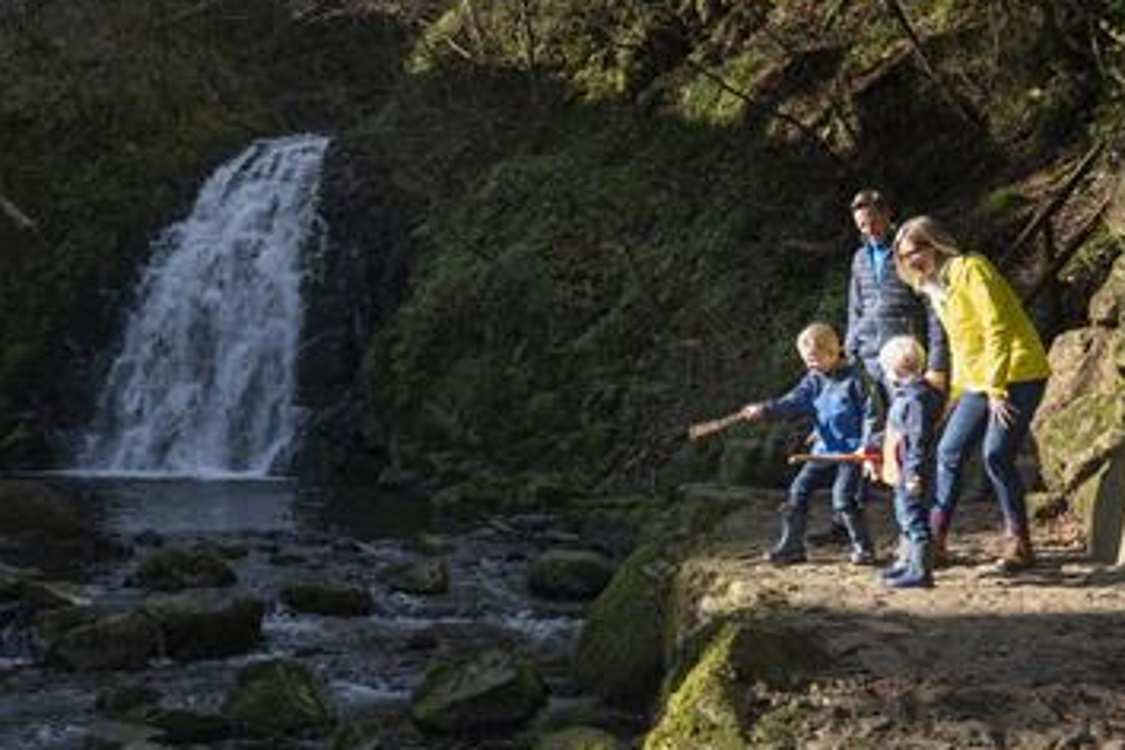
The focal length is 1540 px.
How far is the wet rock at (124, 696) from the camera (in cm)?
797.7
